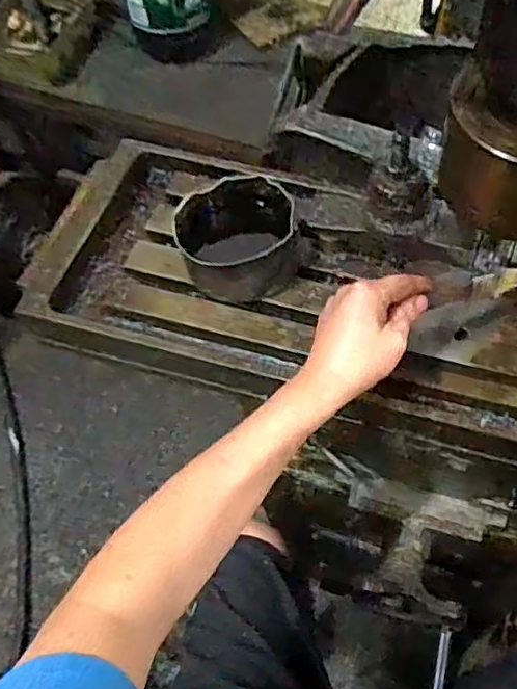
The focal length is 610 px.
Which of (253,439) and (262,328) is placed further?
(262,328)

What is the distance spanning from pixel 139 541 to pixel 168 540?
17mm

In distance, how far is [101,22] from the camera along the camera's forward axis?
5.087 feet

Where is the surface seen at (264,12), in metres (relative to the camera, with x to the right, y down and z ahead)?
(0.029, -0.760, 1.574)

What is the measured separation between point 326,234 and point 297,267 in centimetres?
4.3

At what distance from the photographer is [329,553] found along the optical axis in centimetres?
90.8

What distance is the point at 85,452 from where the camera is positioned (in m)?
1.537

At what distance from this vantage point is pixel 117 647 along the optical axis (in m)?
0.338

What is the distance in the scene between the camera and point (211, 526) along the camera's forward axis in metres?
0.383

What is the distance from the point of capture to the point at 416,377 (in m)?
0.524

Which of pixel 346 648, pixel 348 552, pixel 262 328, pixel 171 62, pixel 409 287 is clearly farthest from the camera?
pixel 171 62

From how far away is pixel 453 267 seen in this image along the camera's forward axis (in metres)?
0.568

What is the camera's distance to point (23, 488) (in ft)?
4.840

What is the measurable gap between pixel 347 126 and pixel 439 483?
38.6 cm

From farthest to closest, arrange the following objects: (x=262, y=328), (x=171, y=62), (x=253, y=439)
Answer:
(x=171, y=62) > (x=262, y=328) > (x=253, y=439)

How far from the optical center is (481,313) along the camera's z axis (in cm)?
53.4

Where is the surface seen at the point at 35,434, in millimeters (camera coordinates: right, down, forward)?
(-522, 228, 1553)

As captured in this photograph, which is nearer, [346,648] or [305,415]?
[305,415]

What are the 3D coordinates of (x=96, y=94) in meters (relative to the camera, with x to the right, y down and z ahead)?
(-0.345, -0.542, 1.531)

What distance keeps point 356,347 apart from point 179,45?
4.266ft

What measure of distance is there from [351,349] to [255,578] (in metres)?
0.353

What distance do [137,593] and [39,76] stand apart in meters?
1.369

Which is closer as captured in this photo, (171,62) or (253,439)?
(253,439)
